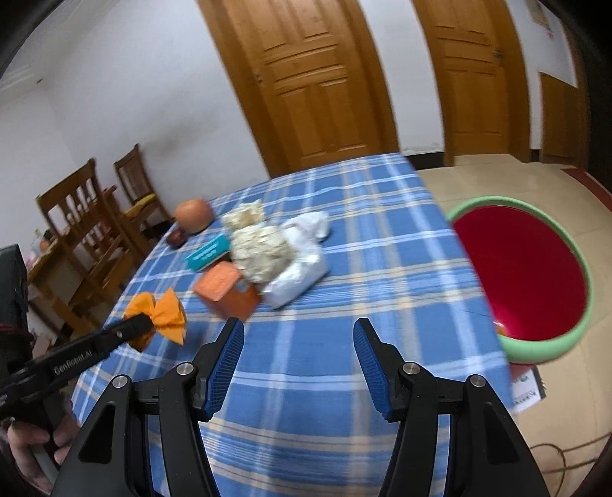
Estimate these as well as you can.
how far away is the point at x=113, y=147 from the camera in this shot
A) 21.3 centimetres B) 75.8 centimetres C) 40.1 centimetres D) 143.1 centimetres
D

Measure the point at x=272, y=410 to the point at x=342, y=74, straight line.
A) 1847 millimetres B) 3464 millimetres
A

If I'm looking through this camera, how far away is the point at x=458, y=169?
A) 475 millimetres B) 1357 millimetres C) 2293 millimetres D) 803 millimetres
B

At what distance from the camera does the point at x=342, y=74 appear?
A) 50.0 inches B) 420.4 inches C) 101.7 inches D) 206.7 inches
A

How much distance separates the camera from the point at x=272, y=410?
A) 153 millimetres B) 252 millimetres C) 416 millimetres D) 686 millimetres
A

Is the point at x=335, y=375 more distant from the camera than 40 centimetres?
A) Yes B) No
B

